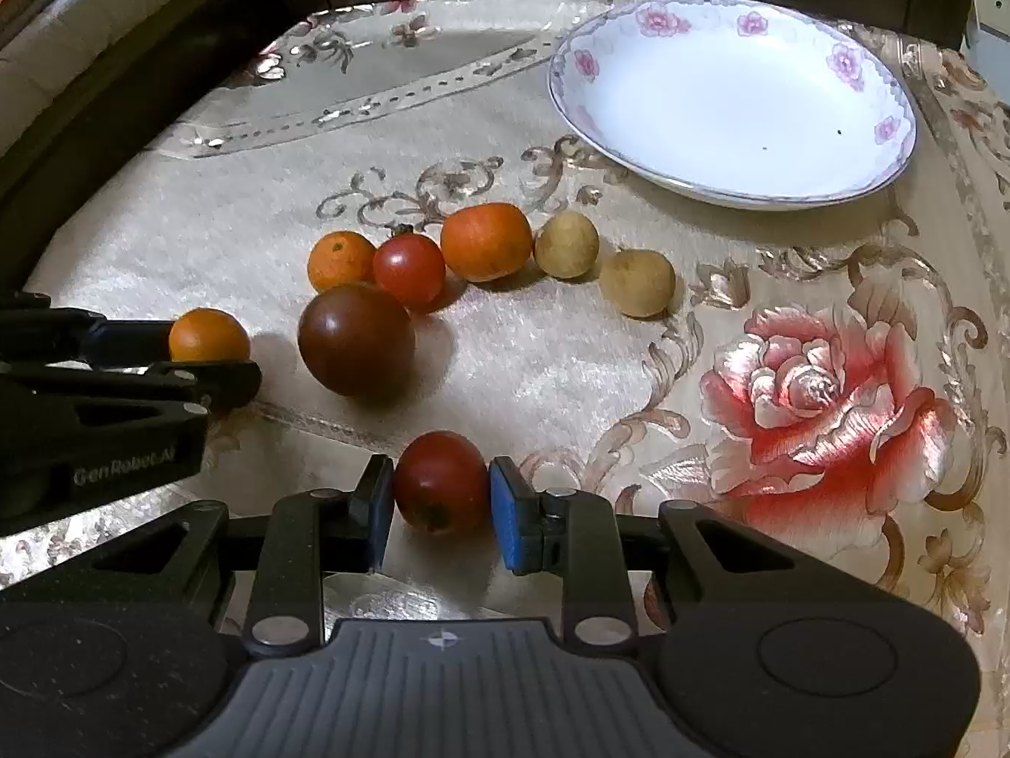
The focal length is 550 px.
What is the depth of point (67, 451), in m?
0.09
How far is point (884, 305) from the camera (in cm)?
15.8
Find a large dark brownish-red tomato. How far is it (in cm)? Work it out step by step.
Location: (354, 330)
Endpoints: (298, 340), (414, 340)
Size in the image = 414 − 298 = 116 px
Actual size ≈ 4.0 cm
Depth = focal length × actual size ÷ size in the image = 550 × 4.0 ÷ 116 = 19.0 cm
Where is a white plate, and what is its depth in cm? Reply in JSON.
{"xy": [733, 102], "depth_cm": 22.6}
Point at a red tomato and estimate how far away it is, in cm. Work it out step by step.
Location: (407, 266)
Endpoints: (382, 245), (442, 290)
Size in the image = √((442 − 382)² + (290 − 245)²) = 75 px
Actual size ≈ 2.9 cm
Depth = focal length × actual size ÷ size in the image = 550 × 2.9 ÷ 75 = 21.3 cm
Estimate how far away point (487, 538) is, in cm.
15.8
